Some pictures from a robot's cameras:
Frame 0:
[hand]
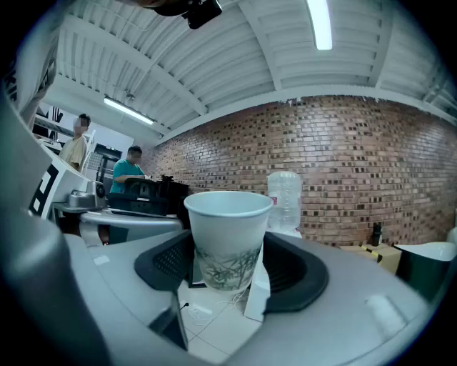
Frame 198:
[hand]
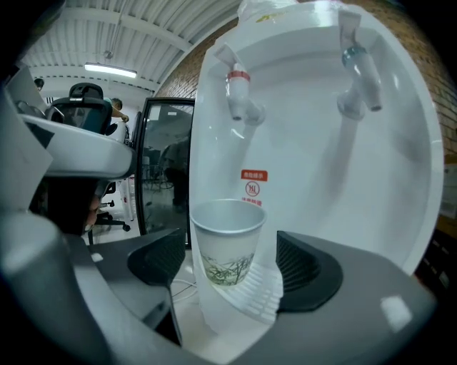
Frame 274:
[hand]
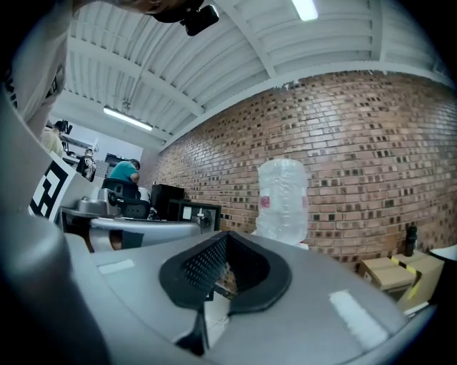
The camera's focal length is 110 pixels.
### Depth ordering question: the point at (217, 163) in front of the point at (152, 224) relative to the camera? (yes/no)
No

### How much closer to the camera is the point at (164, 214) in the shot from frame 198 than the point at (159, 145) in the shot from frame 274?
234.6 centimetres

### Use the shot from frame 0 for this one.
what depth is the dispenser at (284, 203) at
Approx. 66.5 centimetres

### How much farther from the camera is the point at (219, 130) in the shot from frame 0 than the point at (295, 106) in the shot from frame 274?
79.4 centimetres

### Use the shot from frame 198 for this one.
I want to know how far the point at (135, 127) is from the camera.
Approx. 89.3 centimetres

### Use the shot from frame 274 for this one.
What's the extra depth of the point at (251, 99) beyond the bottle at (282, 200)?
Approx. 74.1 centimetres

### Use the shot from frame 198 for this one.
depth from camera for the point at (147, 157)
Approx. 54.5 centimetres

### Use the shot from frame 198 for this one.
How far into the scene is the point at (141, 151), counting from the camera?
Approx. 53.1 centimetres

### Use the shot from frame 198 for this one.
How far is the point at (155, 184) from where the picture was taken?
Approx. 56.1 centimetres

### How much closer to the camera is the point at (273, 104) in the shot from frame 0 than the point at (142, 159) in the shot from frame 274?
258.8 centimetres

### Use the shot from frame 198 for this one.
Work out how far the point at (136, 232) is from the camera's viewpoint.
Approx. 67.7 centimetres

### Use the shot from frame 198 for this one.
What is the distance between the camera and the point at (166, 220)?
Approx. 58.6 centimetres

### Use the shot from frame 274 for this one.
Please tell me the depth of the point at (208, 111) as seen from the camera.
Approx. 172.6 centimetres

